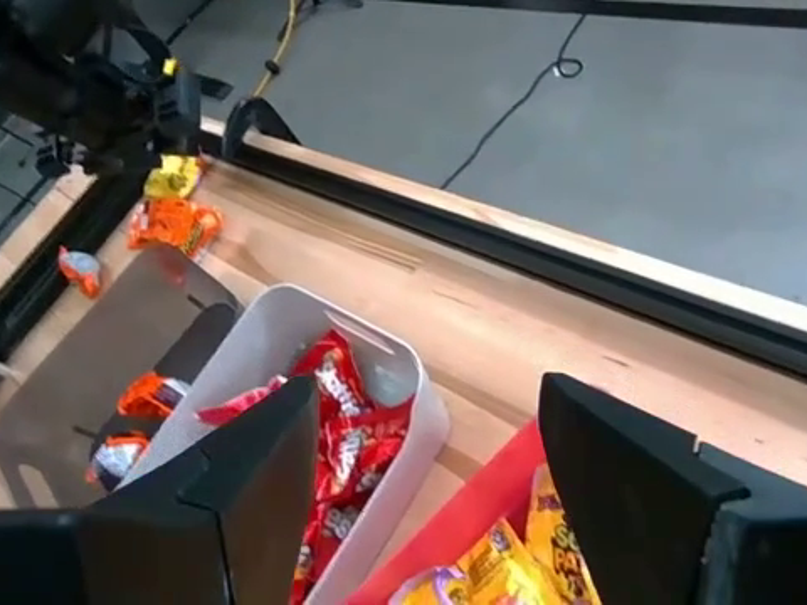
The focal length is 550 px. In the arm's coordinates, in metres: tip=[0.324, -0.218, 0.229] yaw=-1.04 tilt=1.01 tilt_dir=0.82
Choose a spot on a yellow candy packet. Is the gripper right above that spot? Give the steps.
Yellow candy packet: pixel (548, 535)
Spot straight below the gripper: (584, 562)
Offset right in the picture ≈ -0.015 m
Offset up in the picture ≈ 0.012 m
Picture right, in the arm's axes = (cos(yaw), sin(yaw)) = (cos(-1.04), sin(-1.04)) = (0.506, -0.862)
Picture up, in the arm's axes = (-sin(yaw), cos(yaw)) = (0.862, 0.506)
Move = offset right * picture right + offset up * picture up = -0.015 * (0.506, -0.862) + 0.012 * (0.862, 0.506) = (0.003, 0.019) m
Target = tip + move = (0.324, -0.218) + (0.003, 0.019) = (0.327, -0.199) m
Distance to move = sqrt(0.003^2 + 0.019^2) = 0.019 m
Lined up (within 0.02 m)? 0.019 < 0.02, so yes
